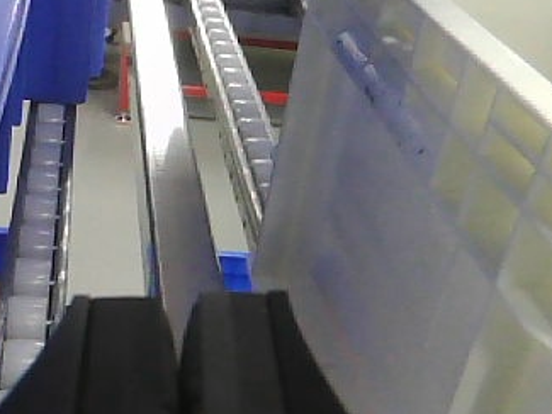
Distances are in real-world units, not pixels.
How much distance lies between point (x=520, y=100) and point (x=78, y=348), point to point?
15.4 cm.
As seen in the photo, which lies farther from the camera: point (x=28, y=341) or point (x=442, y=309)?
Point (x=28, y=341).
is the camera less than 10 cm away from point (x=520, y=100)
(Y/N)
N.
